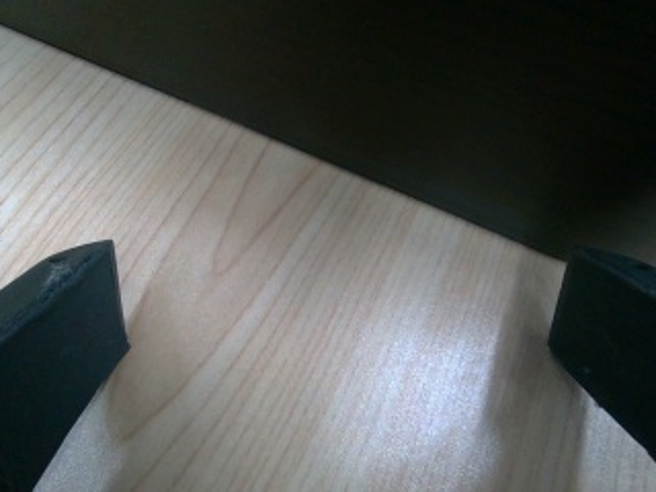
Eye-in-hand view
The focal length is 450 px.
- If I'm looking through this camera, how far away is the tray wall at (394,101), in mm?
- 87 mm
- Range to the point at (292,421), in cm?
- 9 cm
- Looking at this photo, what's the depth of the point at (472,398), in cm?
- 9 cm
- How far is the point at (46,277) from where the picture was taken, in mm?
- 66 mm
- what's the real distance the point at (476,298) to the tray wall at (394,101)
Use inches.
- 2 in
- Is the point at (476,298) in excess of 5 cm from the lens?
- yes
